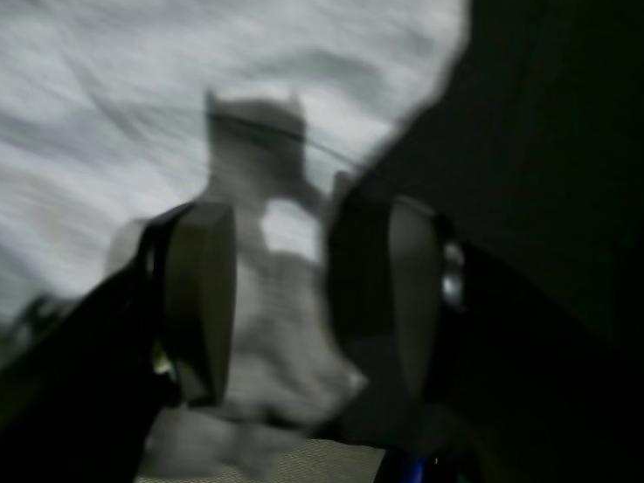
Estimate how far from the lens the point at <626, 148> is. Answer in inches. A rough figure will do. Digits only.
Answer: 11
Determine whether the point at <358, 23> or the point at <592, 279> is closer to the camera.
Answer: point at <358, 23>
How far does the camera sit from the point at <442, 149> (inches)? A rough figure will do. Digits only.
Answer: 9
